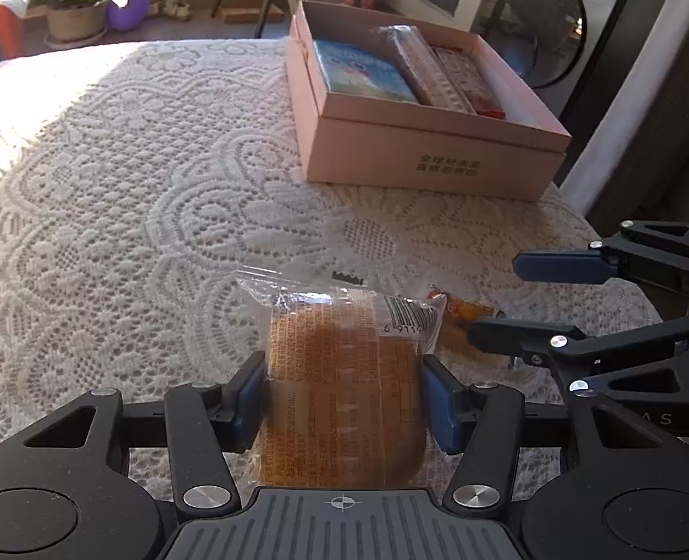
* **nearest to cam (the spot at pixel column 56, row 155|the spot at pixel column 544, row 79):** the spot at pixel column 56, row 155
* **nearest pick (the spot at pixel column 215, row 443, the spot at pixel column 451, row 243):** the spot at pixel column 215, row 443
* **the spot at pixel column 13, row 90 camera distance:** 30 cm
